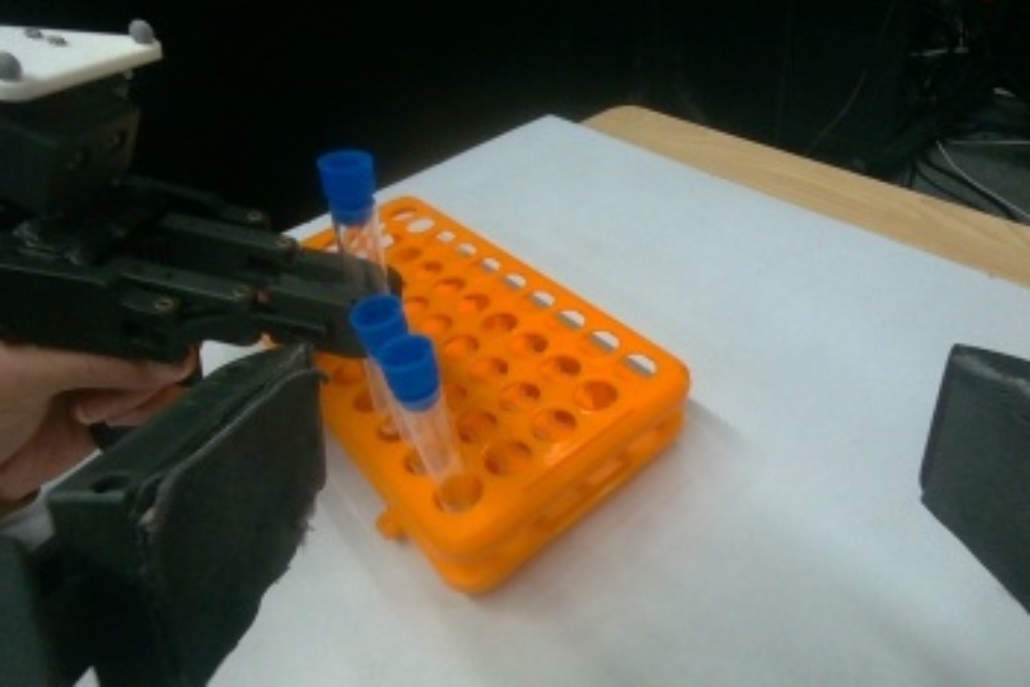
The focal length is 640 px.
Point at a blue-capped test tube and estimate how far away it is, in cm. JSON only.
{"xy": [409, 356], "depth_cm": 18.7}
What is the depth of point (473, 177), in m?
0.529
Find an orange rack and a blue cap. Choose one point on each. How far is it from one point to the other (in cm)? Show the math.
Orange rack: pixel (564, 386), depth ≈ 26.4 cm
Blue cap: pixel (347, 165), depth ≈ 19.4 cm
Offset in the image plane ≈ 9.9 cm
Depth offset = 26.4 - 19.4 = 7.0 cm
Total distance = √(offset in the image plane² + depth offset²) = √(9.9² + 7.0²) = 12.1 cm
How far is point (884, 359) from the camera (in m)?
0.318
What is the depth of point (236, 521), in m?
0.068
